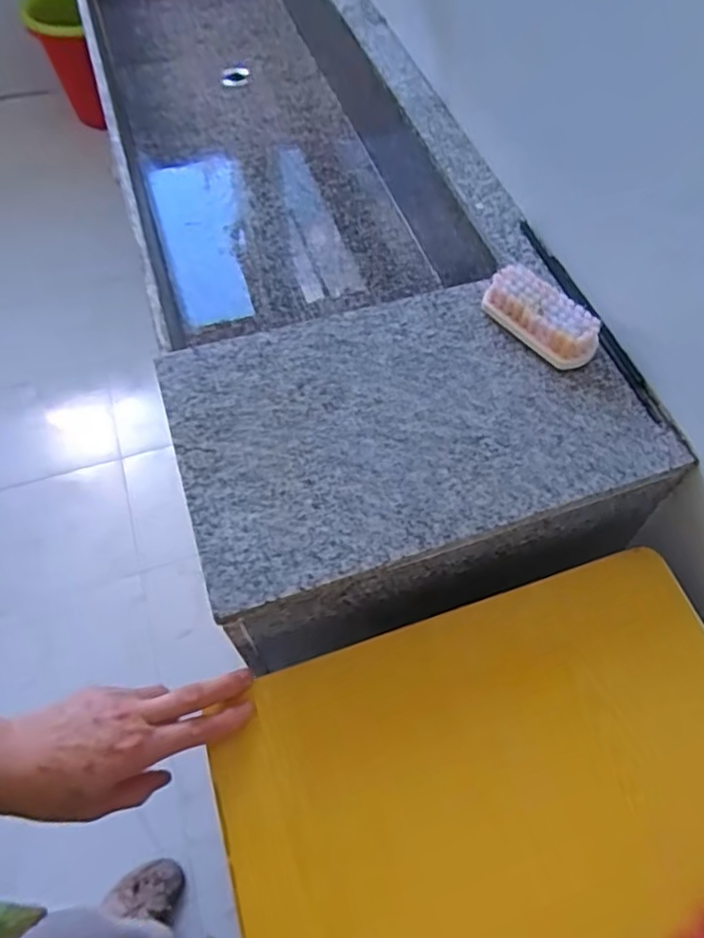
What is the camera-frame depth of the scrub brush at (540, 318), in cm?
57.3
